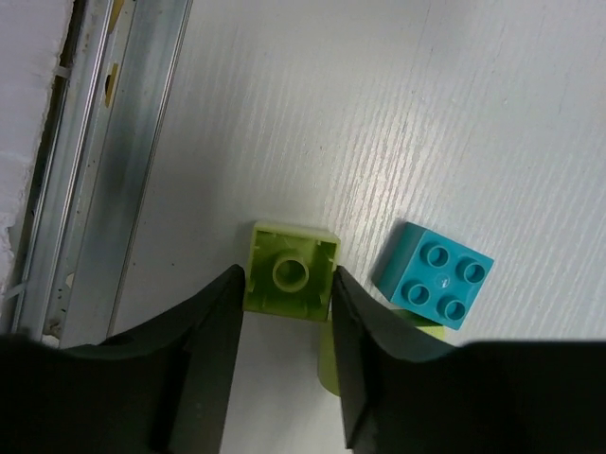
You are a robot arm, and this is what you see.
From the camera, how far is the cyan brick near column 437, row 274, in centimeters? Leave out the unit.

14.2

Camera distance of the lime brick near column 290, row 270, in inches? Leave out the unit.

5.4

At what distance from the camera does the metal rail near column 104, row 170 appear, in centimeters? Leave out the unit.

14.7

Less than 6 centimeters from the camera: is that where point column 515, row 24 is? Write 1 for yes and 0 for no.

0

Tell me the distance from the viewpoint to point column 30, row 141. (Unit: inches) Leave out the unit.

5.4

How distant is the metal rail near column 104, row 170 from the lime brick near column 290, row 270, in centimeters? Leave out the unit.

8.5

